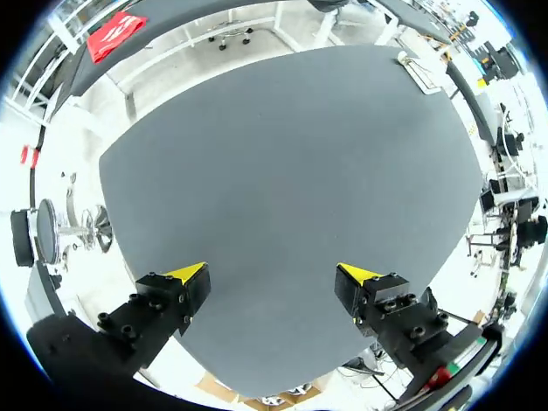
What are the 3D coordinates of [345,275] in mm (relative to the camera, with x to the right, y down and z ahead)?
(42, 41, 97)

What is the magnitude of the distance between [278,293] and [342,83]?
1.516ft

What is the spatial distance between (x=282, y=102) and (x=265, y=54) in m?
1.319

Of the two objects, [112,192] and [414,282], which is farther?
[414,282]

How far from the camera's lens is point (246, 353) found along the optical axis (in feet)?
0.901

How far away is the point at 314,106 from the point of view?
328 mm

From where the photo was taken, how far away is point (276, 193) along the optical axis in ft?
1.006

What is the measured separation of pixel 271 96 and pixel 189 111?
166mm

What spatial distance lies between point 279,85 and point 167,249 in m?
0.385

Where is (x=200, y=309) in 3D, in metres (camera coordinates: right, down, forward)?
(-0.131, 0.189, 0.276)

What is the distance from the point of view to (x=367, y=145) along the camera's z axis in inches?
13.07

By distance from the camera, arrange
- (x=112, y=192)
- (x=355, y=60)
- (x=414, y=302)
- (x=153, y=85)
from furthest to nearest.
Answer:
(x=153, y=85) → (x=355, y=60) → (x=112, y=192) → (x=414, y=302)

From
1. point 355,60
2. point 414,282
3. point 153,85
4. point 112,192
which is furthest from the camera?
point 153,85

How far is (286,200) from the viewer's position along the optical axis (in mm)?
307

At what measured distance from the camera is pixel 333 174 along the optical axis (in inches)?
12.56

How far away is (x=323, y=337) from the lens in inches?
11.47

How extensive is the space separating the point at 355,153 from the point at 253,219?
0.229 meters

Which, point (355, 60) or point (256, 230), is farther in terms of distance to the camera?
point (355, 60)

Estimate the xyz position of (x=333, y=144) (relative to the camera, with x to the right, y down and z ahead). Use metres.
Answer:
(0.112, -0.114, 0.324)

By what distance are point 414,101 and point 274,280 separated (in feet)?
2.015

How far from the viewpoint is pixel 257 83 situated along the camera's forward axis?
32.2 centimetres

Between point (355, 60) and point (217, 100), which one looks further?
point (355, 60)

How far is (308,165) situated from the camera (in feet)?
1.036
